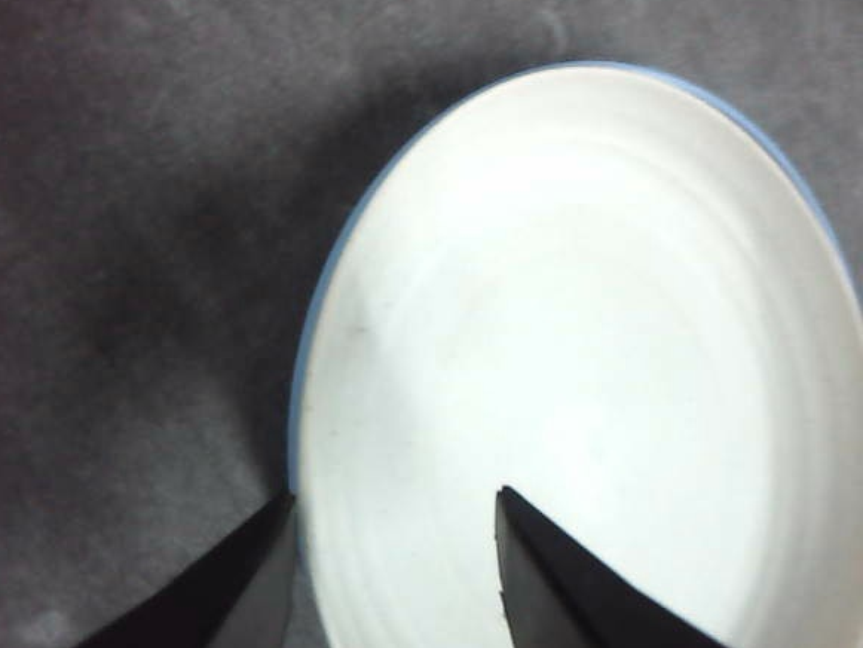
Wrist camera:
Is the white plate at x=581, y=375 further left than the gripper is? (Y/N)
N
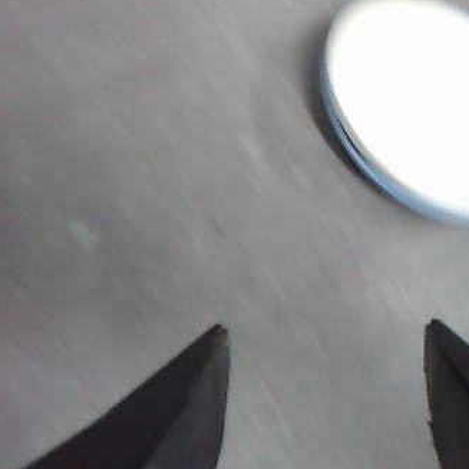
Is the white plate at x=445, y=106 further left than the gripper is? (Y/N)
N
